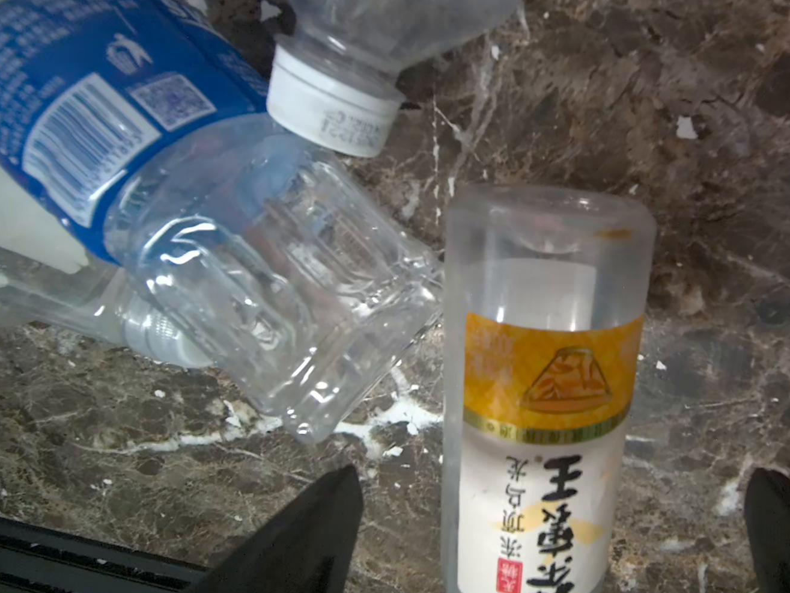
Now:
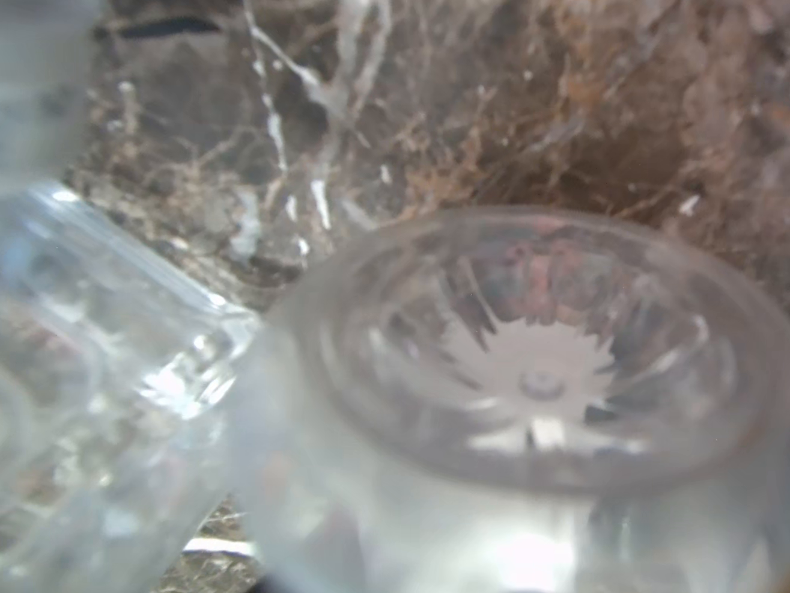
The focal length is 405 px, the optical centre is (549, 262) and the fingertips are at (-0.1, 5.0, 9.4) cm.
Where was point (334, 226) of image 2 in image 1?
[455, 200]
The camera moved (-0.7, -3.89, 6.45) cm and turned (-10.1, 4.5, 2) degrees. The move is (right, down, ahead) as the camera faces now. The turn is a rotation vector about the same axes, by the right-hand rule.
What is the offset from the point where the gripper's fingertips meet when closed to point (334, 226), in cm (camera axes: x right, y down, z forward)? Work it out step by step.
Match in image 1: (455, 200)
Lens distortion: small
Corrected for the turn = (455, 200) rotated by (10.1, -4.5, -2) degrees = (412, 126)
Disparity in y = 126 − 226 = -100 px
Pixels from centre = 126 − 262 = -136 px
Depth = (focal length × move down − pixels from centre × move ahead) / disparity = (405 × (-3.89) − (-136) × 6.45) / (-100) = (-1575.45 − (-877.2)) / (-100) = -698.25 / (-100) = 7.0 cm
Right of the camera = (x − centre x) × depth / focal length = (334 − 549) × 7.0 / 405 = -3.7 cm
Down from the camera = (y − centre y) × depth / focal length = (226 − 262) × 7.0 / 405 = -0.6 cm
Offset = (right, down, depth) − fingertips = (-3.7, -0.6, 7.0) − (-0.1, 5.0, 9.4) = (-3.6, -5.6, -2.4) cm
Would the fingertips close on that exact spot? no
